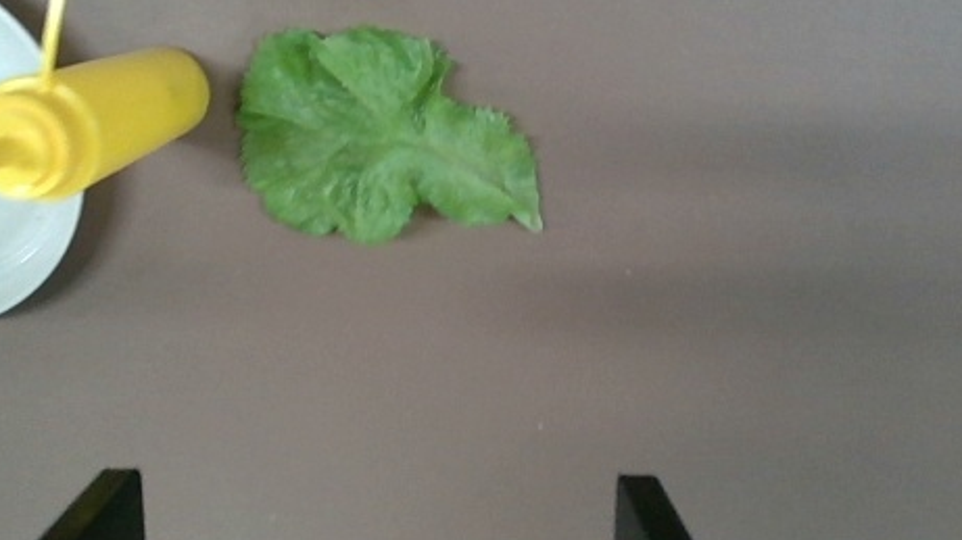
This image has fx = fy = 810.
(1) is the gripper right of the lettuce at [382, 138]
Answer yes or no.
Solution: yes
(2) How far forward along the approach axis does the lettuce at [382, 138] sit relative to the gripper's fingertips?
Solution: ~0.262 m
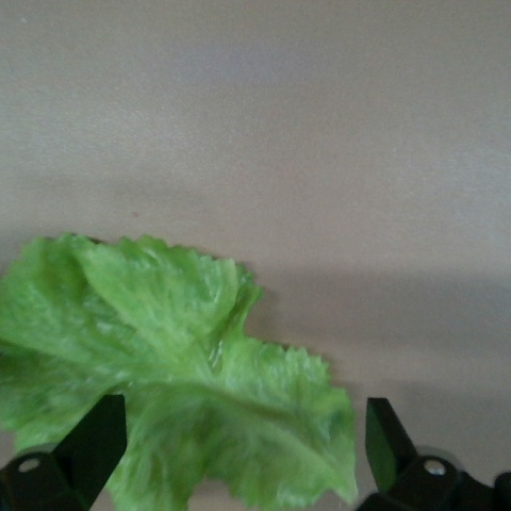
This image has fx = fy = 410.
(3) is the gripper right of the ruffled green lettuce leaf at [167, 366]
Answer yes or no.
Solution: yes
